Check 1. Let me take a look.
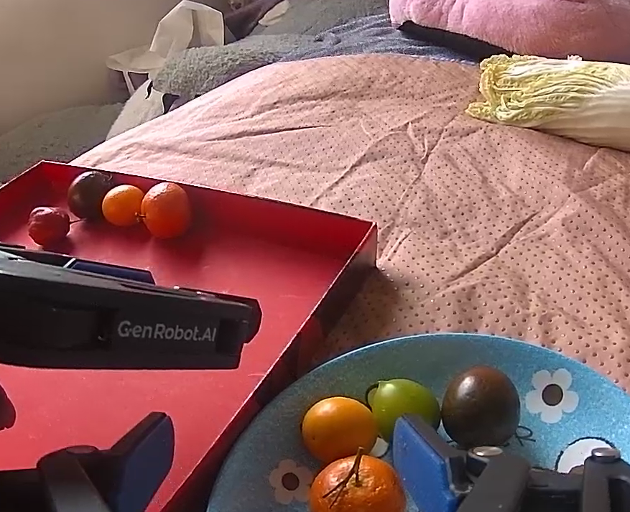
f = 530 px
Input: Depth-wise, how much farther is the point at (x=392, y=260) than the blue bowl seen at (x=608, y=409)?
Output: 12.4 cm
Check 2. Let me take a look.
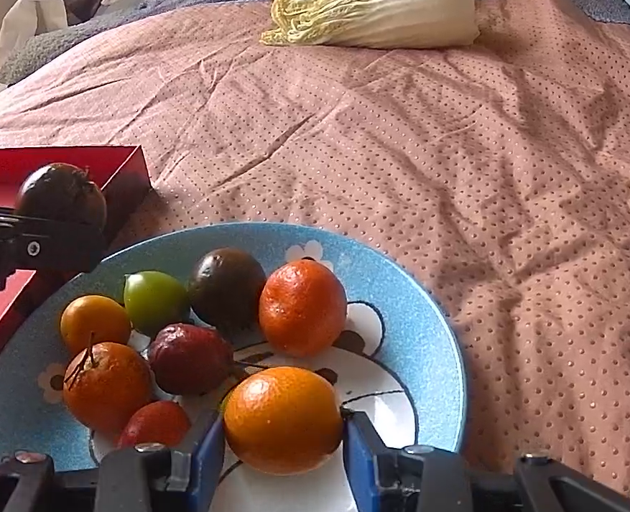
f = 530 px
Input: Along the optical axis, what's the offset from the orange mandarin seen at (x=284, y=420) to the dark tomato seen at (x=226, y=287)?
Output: 11.1 cm
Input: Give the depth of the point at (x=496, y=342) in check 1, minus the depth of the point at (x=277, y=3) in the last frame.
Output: -23.8 cm
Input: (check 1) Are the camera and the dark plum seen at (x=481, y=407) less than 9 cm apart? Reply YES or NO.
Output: NO
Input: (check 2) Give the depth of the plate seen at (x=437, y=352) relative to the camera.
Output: 20.4 cm
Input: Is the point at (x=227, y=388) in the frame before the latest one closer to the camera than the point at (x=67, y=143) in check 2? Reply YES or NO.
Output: YES
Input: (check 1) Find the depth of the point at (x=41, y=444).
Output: 24.6 cm
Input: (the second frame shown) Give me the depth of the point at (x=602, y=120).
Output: 34.7 cm
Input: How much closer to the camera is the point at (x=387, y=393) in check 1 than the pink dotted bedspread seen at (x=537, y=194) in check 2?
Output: 5.8 cm
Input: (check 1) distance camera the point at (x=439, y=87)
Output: 53.9 cm
